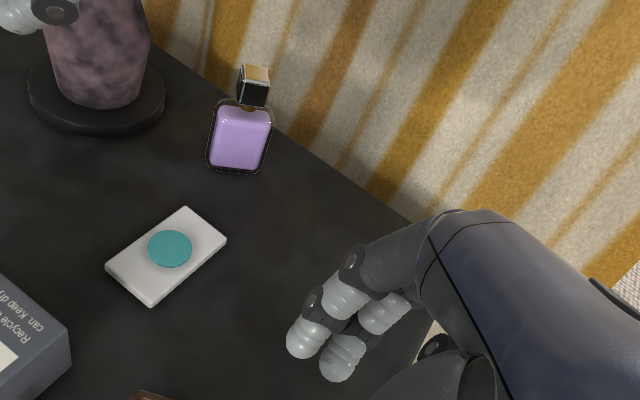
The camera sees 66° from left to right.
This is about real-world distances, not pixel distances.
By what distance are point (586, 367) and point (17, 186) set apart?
348mm

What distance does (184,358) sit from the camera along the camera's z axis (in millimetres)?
289

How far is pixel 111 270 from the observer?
30.1cm

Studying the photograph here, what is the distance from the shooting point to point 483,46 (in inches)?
15.80

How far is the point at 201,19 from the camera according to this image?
52.9 centimetres

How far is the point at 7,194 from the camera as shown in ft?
1.05

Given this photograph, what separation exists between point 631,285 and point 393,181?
1.25 metres

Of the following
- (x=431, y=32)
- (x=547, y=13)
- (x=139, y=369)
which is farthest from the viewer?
(x=431, y=32)

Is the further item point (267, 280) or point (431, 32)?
point (431, 32)

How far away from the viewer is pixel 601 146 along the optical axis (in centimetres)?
38.0

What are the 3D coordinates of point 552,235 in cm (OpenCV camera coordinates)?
(19.7, 3.0, 42.0)

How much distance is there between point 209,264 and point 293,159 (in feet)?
0.42

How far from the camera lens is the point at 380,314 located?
0.627ft

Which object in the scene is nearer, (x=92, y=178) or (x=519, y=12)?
(x=92, y=178)

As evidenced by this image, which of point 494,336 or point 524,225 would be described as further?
point 524,225

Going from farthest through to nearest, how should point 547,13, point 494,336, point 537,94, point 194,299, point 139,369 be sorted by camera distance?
point 537,94 → point 547,13 → point 194,299 → point 139,369 → point 494,336

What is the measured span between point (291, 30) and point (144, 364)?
319 mm

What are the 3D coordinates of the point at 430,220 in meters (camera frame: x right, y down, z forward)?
(0.033, 0.006, 0.149)

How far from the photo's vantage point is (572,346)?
79 mm

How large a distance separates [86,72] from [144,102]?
0.184ft

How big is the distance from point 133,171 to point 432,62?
0.863ft

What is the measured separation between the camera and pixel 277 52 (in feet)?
1.58

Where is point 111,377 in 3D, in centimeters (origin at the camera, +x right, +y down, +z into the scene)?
(-11.3, 9.6, 27.0)
